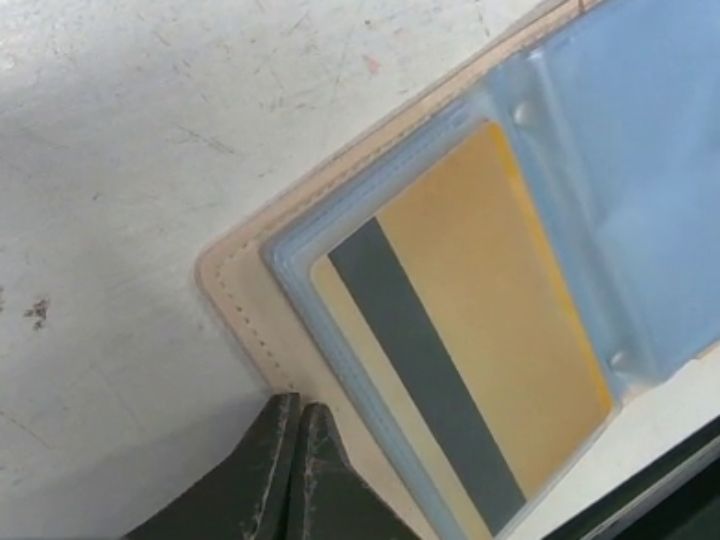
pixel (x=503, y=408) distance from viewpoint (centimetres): 16.9
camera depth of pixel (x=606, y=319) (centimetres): 18.3
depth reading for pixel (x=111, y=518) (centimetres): 13.5
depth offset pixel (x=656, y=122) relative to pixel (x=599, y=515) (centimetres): -3.2
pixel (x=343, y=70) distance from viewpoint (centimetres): 14.5
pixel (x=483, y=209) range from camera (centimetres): 15.9
